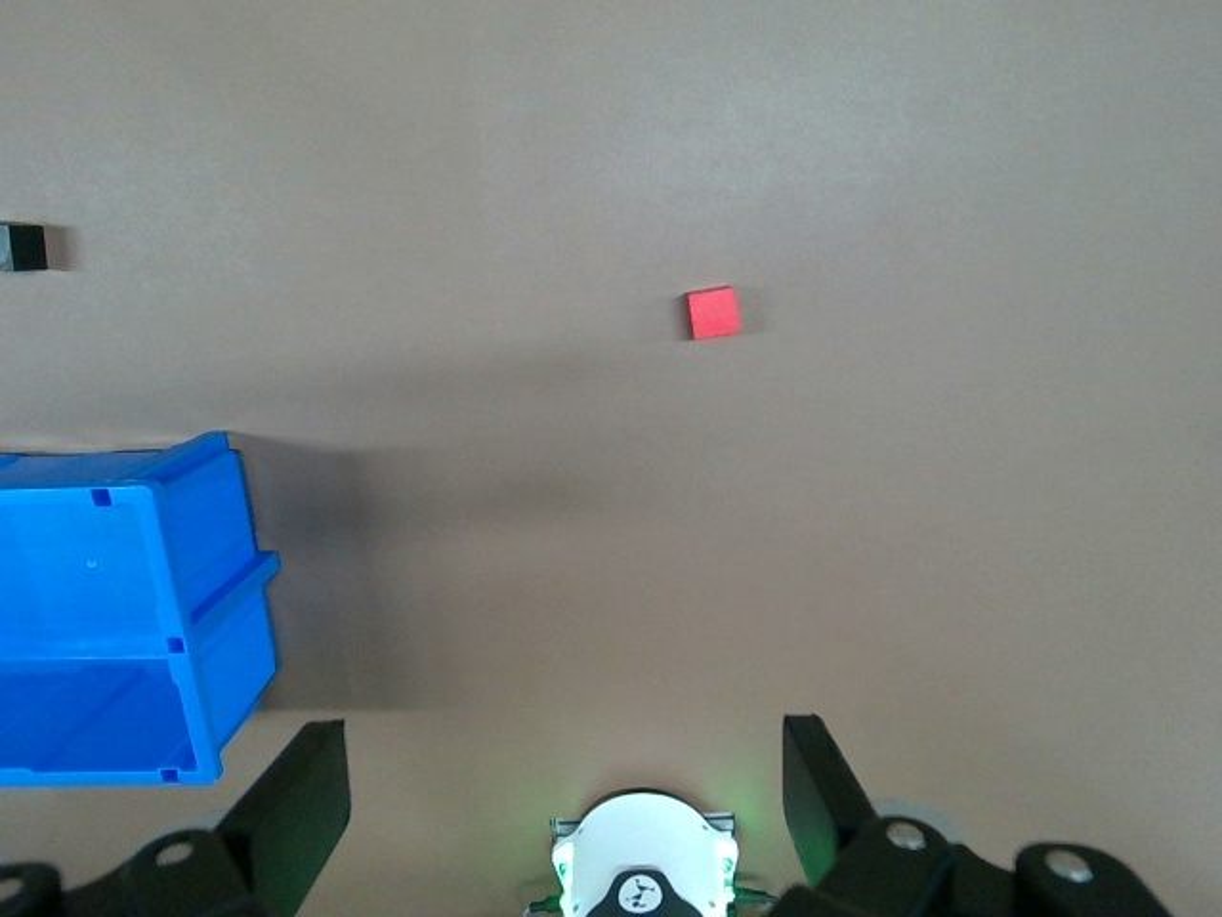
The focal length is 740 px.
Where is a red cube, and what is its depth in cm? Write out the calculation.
Location: (713, 314)
Edges: (708, 288), (717, 337)
Apparent size = sqrt((717 - 708)^2 + (337 - 288)^2) = 50 px
True size ≈ 3.8 cm
Distance = focal length * true size / apparent size = 740 * 3.8 / 50 = 56.2 cm
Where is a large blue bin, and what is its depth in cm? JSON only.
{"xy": [115, 574], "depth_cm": 68.4}
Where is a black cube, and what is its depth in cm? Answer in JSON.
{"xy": [23, 245], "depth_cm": 58.0}
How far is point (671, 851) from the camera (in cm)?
68.8
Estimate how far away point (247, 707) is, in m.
0.643
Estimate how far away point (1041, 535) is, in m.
0.639
